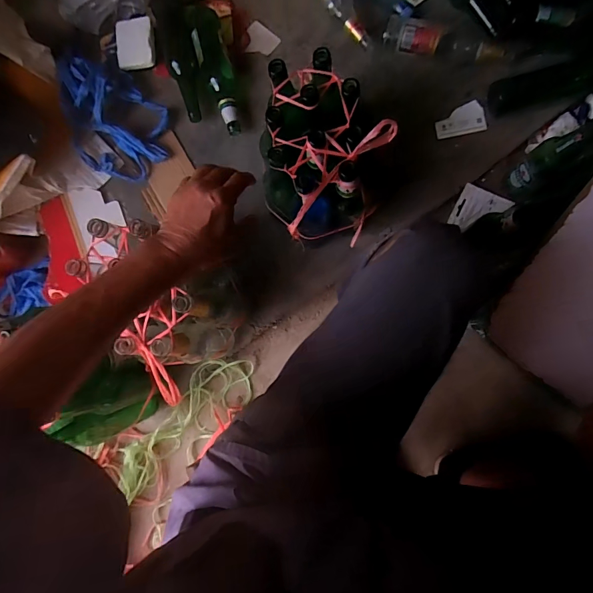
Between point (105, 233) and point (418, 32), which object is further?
point (418, 32)

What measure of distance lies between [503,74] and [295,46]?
1.421 ft

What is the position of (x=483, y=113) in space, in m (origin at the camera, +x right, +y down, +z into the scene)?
(0.376, -0.366, 0.767)

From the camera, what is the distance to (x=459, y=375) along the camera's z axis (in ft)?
2.489

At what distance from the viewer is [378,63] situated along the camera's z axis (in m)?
0.782

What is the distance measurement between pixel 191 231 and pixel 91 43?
713 mm

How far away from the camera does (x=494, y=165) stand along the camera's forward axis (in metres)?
0.772

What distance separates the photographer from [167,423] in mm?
798

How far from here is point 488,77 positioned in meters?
0.755

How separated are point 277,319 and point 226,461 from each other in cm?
41.6

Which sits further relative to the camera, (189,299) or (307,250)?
(307,250)

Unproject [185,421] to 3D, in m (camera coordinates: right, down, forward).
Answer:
(-0.231, 0.260, 0.796)

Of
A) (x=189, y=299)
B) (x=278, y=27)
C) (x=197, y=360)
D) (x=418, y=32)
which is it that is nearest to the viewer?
(x=189, y=299)

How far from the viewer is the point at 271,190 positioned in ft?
2.107

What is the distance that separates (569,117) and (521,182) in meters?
0.190

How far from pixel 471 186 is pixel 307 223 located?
36.5 cm

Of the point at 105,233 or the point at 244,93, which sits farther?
the point at 244,93

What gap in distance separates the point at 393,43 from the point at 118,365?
824 mm

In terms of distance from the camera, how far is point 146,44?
0.798 m

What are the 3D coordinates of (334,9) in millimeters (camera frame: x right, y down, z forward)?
(76, -575, 768)

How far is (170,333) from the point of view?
0.568 metres

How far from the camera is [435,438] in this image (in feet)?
2.551

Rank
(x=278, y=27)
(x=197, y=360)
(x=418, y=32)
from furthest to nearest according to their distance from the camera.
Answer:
(x=278, y=27) → (x=418, y=32) → (x=197, y=360)
